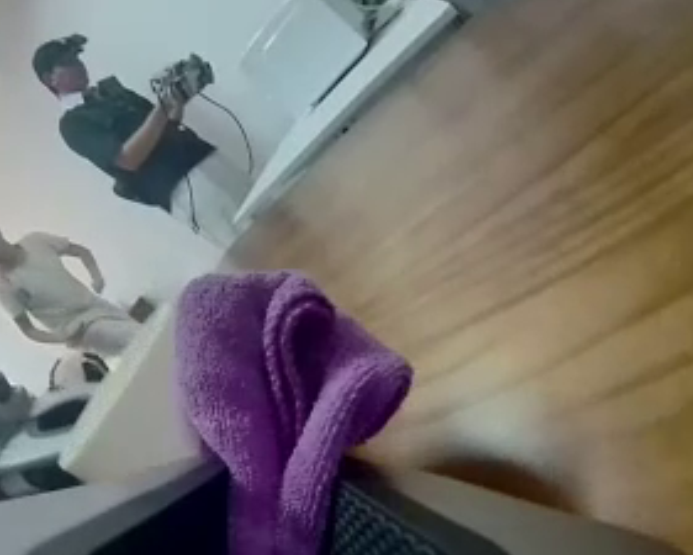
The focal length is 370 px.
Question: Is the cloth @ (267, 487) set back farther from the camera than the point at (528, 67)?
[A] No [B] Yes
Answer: [A] No

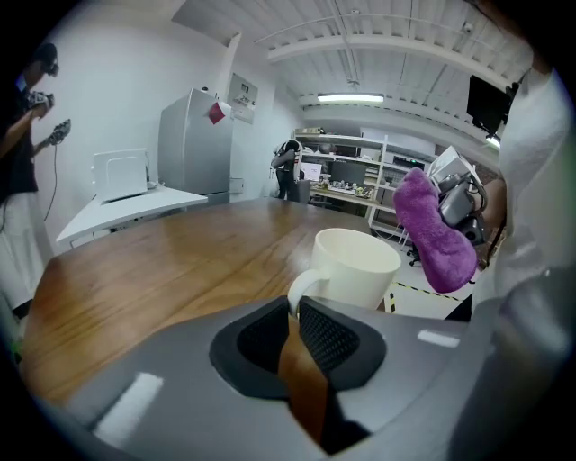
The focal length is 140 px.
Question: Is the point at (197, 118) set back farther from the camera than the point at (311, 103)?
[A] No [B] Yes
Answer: [A] No

